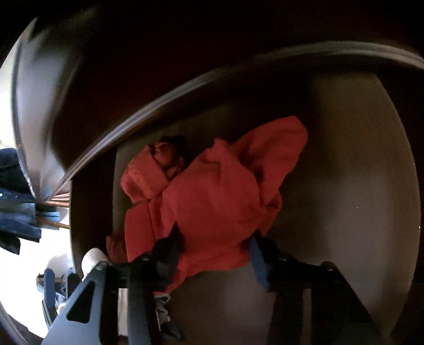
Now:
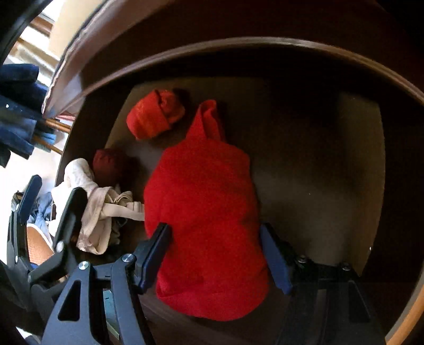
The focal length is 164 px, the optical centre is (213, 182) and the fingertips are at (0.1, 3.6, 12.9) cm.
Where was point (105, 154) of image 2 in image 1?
[117, 242]
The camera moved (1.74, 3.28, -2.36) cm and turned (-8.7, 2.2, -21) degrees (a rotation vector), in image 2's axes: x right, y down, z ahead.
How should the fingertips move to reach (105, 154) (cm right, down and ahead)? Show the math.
Match in image 1: (117, 242)
Lens distortion: too large to triangulate
Depth ≈ 16.6 cm
Right of the camera ≈ -13.2 cm
Down from the camera ≈ -3.5 cm
Offset = (right, down, depth) - fingertips = (-13.2, -3.5, 16.6) - (0.1, 3.6, 12.9) = (-13.3, -7.1, 3.7) cm
Would closing now pinch that exact spot? no
